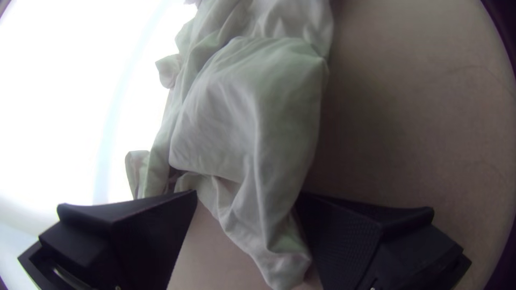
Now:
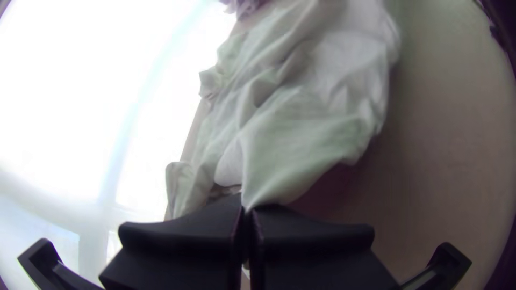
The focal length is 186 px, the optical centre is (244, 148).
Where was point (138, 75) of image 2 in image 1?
[109, 82]
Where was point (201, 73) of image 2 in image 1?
[157, 62]
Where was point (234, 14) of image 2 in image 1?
[193, 4]
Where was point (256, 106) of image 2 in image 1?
[198, 71]
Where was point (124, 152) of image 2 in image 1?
[106, 159]
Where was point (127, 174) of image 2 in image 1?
[112, 181]
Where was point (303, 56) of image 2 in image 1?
[241, 9]
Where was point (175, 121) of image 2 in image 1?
[151, 119]
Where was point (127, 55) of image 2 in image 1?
[95, 65]
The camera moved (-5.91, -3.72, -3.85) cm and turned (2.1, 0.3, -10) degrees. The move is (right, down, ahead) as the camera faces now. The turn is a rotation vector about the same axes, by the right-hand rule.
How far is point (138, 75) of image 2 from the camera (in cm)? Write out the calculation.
Same point in image 1: (109, 82)
Lens distortion: too large to triangulate
Depth ≈ 53.3 cm
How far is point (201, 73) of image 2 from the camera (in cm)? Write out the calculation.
Same point in image 1: (157, 62)
Lens distortion: too large to triangulate
Depth ≈ 40.1 cm
